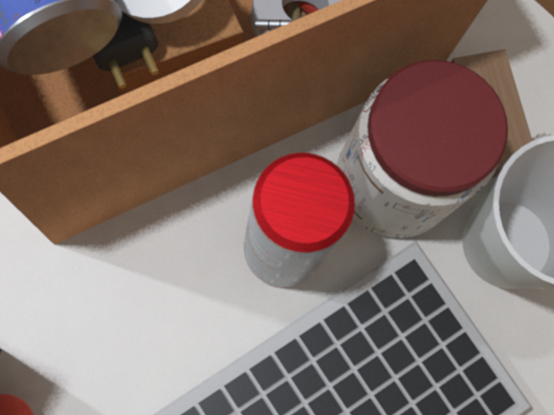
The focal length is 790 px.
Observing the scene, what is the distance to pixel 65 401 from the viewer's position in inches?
19.51

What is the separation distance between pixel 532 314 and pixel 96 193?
29.8 cm

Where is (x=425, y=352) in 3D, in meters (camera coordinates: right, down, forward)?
(0.095, 0.093, 0.504)

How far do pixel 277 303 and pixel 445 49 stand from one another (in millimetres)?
205

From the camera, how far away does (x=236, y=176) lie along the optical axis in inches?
21.25

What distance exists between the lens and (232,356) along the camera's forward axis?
51.1 cm

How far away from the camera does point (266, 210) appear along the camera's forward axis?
1.304 feet

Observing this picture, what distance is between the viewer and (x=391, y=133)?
431 mm

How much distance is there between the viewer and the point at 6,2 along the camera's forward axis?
1.192 ft

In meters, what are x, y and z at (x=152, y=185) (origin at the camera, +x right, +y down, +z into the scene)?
(-0.079, -0.014, 0.501)

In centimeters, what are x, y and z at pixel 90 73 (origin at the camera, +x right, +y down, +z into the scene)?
(-12.9, -9.3, 54.6)

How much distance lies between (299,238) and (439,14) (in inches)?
6.49

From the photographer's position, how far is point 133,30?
0.432 meters

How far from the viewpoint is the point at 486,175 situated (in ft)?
1.416

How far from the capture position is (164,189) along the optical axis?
20.59 inches
